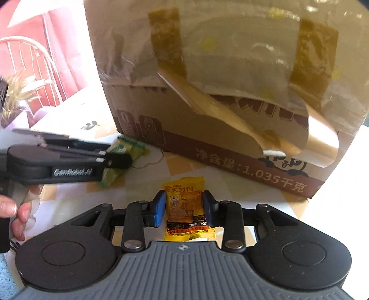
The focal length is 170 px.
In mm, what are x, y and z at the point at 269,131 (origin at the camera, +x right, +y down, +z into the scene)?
(72, -17, 131)

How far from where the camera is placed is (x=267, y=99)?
4.49 inches

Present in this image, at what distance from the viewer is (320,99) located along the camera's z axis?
0.091 m

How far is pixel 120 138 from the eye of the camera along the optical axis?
23.8cm

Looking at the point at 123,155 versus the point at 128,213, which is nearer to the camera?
the point at 128,213

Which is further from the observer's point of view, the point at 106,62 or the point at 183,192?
the point at 106,62

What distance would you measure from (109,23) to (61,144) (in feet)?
0.515

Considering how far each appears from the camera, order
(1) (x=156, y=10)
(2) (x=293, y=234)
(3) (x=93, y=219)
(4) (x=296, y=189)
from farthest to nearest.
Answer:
(4) (x=296, y=189)
(1) (x=156, y=10)
(3) (x=93, y=219)
(2) (x=293, y=234)

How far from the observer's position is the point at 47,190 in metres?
0.196

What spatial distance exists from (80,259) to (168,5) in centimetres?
15.9

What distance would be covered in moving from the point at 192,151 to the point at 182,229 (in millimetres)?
103

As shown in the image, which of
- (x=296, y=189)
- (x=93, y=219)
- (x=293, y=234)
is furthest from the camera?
(x=296, y=189)

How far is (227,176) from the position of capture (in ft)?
0.652

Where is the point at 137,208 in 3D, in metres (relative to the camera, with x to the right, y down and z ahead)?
(-0.025, 0.030, 0.086)

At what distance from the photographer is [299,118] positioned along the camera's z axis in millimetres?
110

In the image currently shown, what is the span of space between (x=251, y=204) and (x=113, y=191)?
0.160 metres

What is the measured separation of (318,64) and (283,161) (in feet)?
0.316

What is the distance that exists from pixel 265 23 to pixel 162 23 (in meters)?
0.079

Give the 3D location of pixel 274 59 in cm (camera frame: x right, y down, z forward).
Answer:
(6.2, -6.3, 9.2)

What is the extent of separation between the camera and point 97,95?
40.7 cm

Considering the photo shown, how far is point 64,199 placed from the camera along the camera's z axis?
186 millimetres

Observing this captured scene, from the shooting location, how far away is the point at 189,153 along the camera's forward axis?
0.211 meters

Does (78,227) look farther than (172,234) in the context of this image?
No
